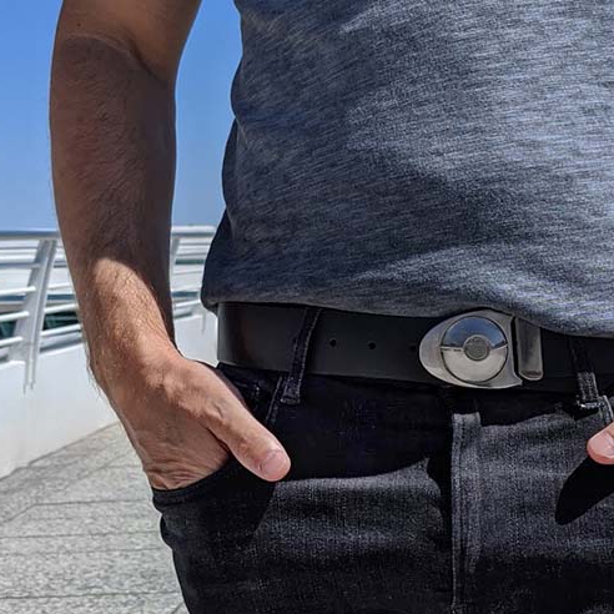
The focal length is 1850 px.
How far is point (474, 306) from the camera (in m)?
1.158
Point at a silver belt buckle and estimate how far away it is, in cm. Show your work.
Pixel: (483, 350)
Endpoints: (418, 348), (539, 352)
Size in pixels = √((539 − 418)² + (352 − 348)²) = 121 px
Actual size ≈ 7.6 cm
Depth = focal length × actual size ÷ size in pixels = 1850 × 7.6 ÷ 121 = 116.2 cm
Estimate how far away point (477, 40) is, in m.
1.167
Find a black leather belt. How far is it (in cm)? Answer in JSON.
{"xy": [429, 347], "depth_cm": 116.6}
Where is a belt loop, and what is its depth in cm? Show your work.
Pixel: (300, 358)
Endpoints: (287, 403), (313, 306)
Size in pixels = √((313 − 287)² + (403 − 306)²) = 100 px
Actual size ≈ 6.6 cm
Depth = focal length × actual size ÷ size in pixels = 1850 × 6.6 ÷ 100 = 122.1 cm
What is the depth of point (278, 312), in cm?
123.1
